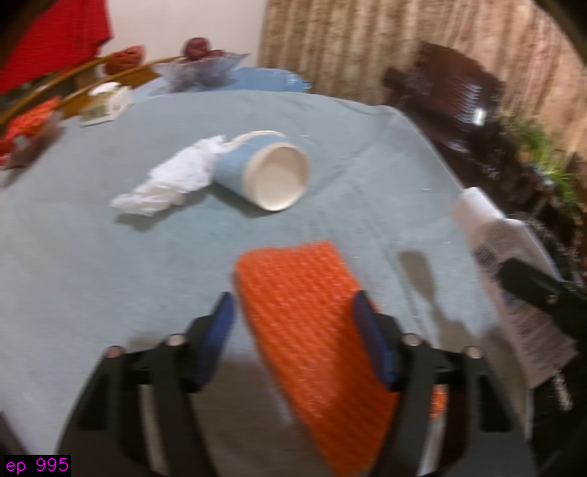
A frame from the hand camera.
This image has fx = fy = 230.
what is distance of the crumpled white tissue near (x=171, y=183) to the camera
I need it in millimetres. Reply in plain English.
142 mm or so.
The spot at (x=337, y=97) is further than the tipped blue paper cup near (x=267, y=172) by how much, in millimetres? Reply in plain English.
Roughly 1689 mm farther from the camera.
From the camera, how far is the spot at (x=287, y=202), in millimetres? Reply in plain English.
Depth: 176 mm.
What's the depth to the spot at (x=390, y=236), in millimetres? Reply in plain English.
174 mm, roughly.
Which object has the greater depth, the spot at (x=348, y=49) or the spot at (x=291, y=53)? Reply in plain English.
The spot at (x=291, y=53) is the farther one.
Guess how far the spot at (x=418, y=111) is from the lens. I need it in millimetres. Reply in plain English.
The spot at (x=418, y=111) sits about 1295 mm away.
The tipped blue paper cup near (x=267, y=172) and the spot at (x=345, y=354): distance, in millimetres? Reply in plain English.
That's roughly 123 mm.
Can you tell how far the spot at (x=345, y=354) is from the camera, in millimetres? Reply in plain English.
Approximately 102 mm.
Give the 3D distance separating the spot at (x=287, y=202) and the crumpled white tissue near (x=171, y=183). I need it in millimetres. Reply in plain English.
Estimated: 89 mm.
